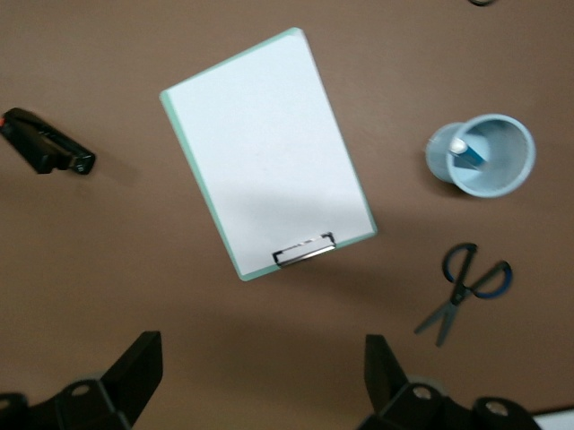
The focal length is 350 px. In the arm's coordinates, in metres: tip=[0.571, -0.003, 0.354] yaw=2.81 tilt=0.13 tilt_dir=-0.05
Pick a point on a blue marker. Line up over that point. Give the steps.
Blue marker: at (465, 154)
Spot straight below the gripper: (310, 220)
Offset right in the picture ≈ 0.183 m
Offset up in the picture ≈ 0.090 m
Picture right, in the arm's axes = (cos(yaw), sin(yaw)) = (cos(2.81), sin(2.81)) = (-0.946, 0.326)
Picture up, in the arm's axes = (-sin(yaw), cos(yaw)) = (-0.326, -0.946)
Move = offset right × picture right + offset up × picture up = 0.183 × (-0.946, 0.326) + 0.090 × (-0.326, -0.946) = (-0.202, -0.025) m
Goal = tip + move = (0.571, -0.003) + (-0.202, -0.025) = (0.369, -0.028) m
Distance to move = √((-0.202)² + (-0.025)²) = 0.204 m
Lined up already (within 0.02 m)? 0.204 ≥ 0.02, so no
